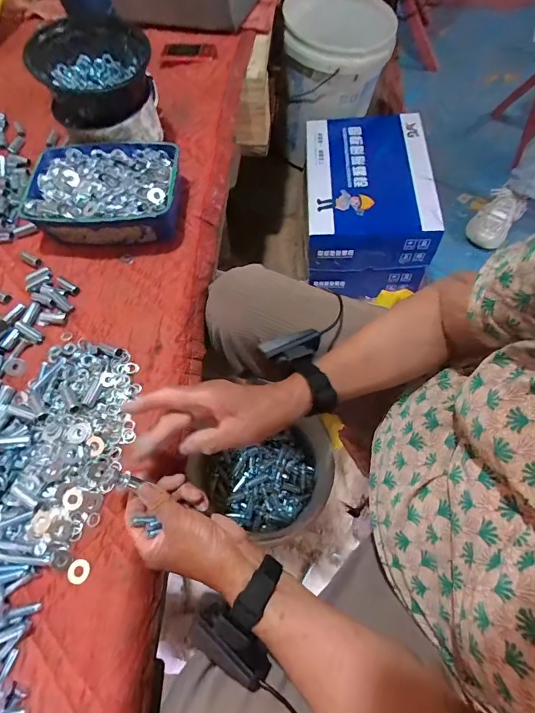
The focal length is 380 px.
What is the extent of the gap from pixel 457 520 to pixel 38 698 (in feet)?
1.332

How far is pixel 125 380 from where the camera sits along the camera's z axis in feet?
1.517

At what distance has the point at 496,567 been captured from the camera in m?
0.296

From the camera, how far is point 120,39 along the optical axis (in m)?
0.541

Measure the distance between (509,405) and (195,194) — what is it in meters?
0.509

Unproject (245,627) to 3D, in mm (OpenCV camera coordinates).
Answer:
(-19, 237, 335)

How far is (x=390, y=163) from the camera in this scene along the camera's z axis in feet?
2.928

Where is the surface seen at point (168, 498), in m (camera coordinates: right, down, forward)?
(-0.098, 0.140, 0.380)

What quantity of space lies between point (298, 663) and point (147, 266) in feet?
1.577

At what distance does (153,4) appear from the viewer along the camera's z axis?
2.461ft

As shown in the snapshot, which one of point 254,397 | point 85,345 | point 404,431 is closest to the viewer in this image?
point 254,397

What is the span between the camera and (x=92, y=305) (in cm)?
51.4

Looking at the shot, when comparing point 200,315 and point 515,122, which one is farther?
point 515,122

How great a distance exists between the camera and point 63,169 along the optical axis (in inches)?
21.31

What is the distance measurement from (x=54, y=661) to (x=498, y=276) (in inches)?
20.98

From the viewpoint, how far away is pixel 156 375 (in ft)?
1.552

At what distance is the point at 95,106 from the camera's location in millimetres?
540

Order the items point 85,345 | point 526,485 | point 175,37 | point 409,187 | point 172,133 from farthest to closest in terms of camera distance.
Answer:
point 409,187, point 175,37, point 172,133, point 85,345, point 526,485

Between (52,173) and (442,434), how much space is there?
23.79 inches

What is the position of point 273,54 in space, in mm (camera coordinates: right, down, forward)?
(16, -810, 1029)

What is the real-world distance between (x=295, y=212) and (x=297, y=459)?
74.0 centimetres

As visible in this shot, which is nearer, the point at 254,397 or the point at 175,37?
the point at 254,397

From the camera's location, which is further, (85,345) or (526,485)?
(85,345)
